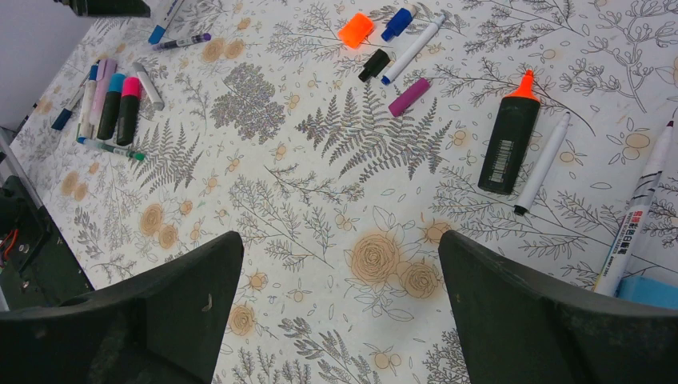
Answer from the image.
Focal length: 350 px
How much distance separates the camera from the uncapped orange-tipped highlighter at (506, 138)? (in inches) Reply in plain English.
From where the picture was taken, the uncapped orange-tipped highlighter at (506, 138) is about 10.1 in away.
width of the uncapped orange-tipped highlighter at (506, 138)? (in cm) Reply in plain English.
The real-world width of the uncapped orange-tipped highlighter at (506, 138) is close to 2.7 cm.
